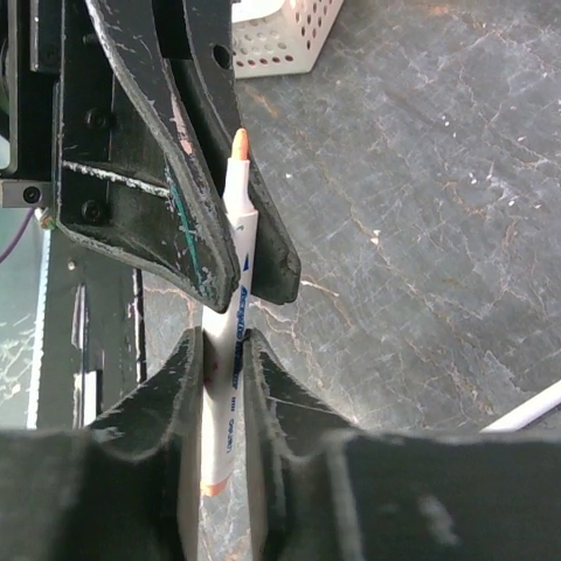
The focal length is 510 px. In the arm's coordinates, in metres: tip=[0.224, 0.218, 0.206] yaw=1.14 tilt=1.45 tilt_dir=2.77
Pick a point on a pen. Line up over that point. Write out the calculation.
Pen: pixel (223, 326)
Spot straight below the gripper: (379, 464)
Gap right in the picture ≈ 0.007 m, ignoring height (the point only appears left of the landing spot because of the viewpoint)
Gap up in the picture ≈ -0.003 m
Picture right, in the arm's axes = (cos(yaw), sin(yaw)) = (cos(1.14), sin(1.14)) = (0.418, 0.909)
Picture up, in the arm's axes = (-sin(yaw), cos(yaw)) = (-0.909, 0.418)
Move = gap right × picture right + gap up × picture up = 0.007 × (0.418, 0.909) + (-0.003) × (-0.909, 0.418) = (0.006, 0.005) m
New position = tip + move = (0.224, 0.218) + (0.006, 0.005) = (0.230, 0.223) m
Length of the move = √(0.006² + 0.005²) = 0.008 m
Lined up before moving (within 0.02 m)? 0.008 < 0.02, so yes
